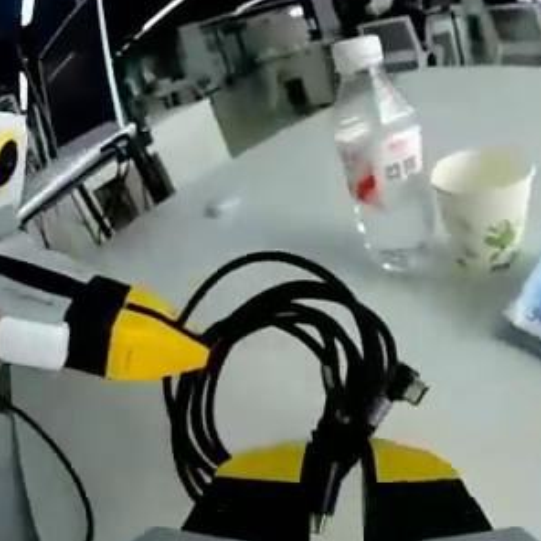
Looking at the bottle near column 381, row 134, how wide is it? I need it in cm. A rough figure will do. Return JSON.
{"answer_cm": 6}
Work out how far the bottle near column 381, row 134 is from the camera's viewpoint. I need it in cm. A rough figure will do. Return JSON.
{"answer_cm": 24}
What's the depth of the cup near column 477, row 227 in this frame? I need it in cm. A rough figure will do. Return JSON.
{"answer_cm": 23}
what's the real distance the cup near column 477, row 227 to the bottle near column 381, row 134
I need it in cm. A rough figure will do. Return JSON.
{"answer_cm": 9}
